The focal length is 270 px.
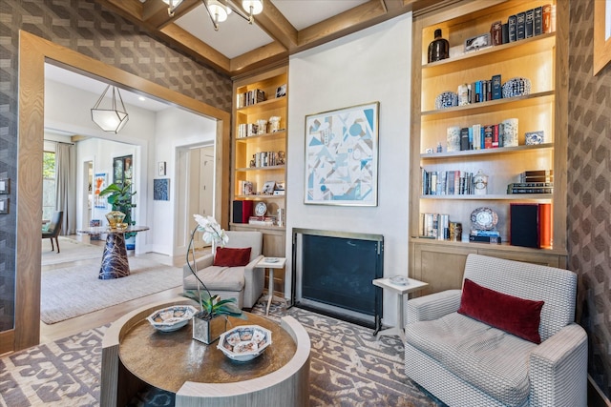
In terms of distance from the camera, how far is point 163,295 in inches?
135

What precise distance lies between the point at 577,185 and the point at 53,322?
14.8 feet

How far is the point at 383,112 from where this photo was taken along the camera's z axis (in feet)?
8.90

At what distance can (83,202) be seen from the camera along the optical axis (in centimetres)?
794

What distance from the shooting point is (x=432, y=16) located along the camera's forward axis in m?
2.51

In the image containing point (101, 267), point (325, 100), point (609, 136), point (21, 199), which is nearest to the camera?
point (609, 136)

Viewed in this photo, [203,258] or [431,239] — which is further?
[203,258]

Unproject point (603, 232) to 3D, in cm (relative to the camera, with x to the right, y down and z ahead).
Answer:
(170, 16, 153)

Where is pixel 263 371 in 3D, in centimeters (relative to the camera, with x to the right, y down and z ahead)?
(-21, 81, 129)

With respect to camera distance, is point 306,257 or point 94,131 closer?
point 306,257

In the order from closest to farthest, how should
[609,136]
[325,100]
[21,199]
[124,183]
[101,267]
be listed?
[609,136] → [21,199] → [325,100] → [101,267] → [124,183]

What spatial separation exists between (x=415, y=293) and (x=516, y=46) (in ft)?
7.47

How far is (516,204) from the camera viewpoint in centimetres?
213

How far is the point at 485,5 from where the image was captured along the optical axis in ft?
7.51

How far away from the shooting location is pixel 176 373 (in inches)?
49.8

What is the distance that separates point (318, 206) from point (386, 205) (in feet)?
2.60

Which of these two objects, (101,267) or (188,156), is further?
(188,156)

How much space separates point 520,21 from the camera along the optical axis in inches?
85.6

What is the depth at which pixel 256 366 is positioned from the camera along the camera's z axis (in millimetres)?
1329

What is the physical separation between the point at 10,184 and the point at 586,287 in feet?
13.6

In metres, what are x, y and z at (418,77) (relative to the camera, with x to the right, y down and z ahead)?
(1.08, -1.20, 2.54)

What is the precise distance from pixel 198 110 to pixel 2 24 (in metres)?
1.73

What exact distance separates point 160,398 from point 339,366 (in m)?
1.17
